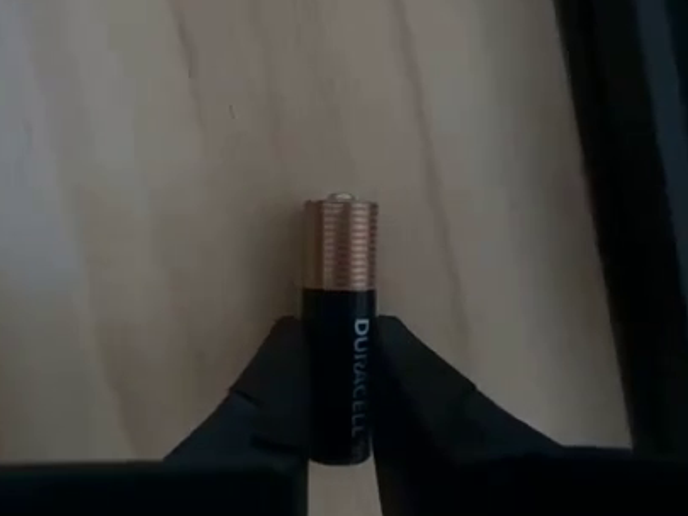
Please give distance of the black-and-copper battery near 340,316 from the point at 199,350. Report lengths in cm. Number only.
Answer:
2.9
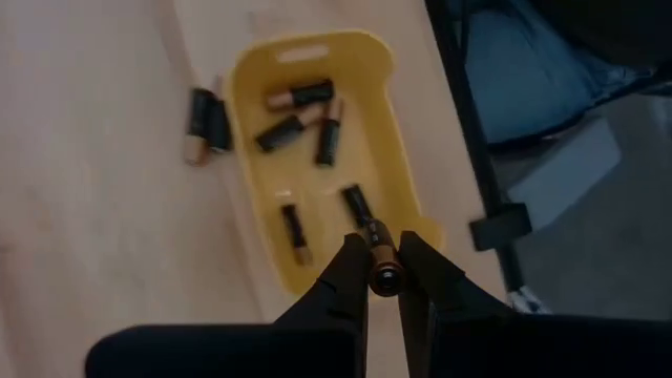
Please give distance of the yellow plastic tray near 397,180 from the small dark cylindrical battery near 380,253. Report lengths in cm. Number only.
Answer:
15.7
